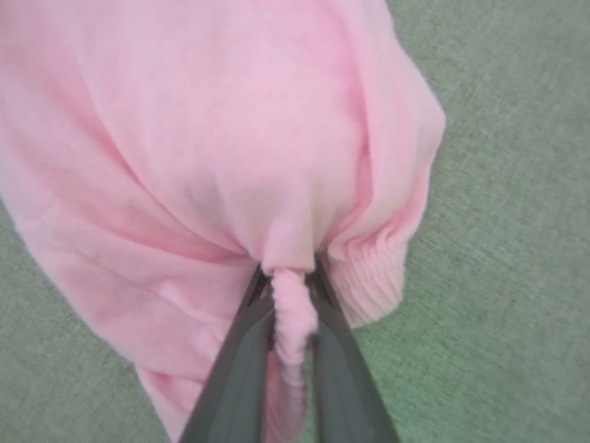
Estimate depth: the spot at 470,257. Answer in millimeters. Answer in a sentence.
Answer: The distance from the camera to the spot at 470,257 is 105 mm.
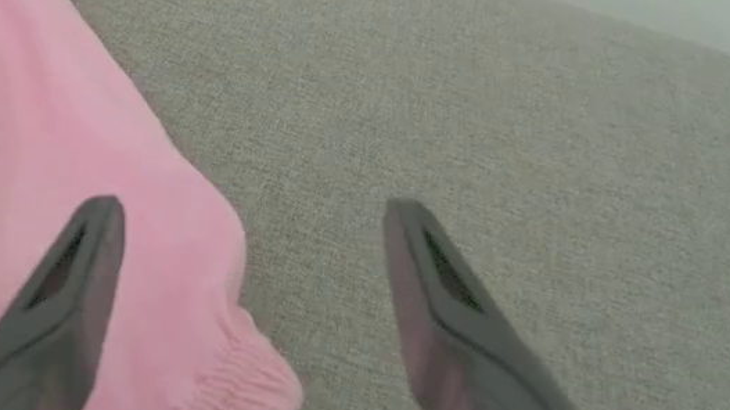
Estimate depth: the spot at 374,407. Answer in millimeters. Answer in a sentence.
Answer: The distance from the camera to the spot at 374,407 is 207 mm.
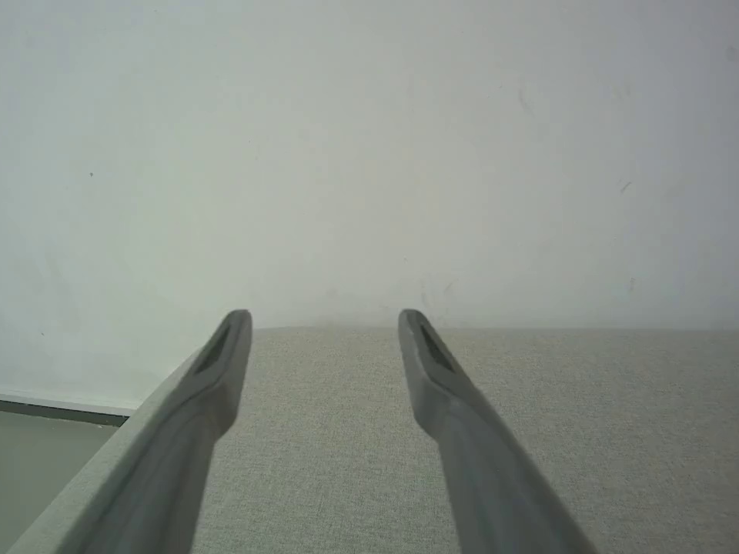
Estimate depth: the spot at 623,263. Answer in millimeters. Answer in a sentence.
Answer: The distance from the camera to the spot at 623,263 is 502 mm.
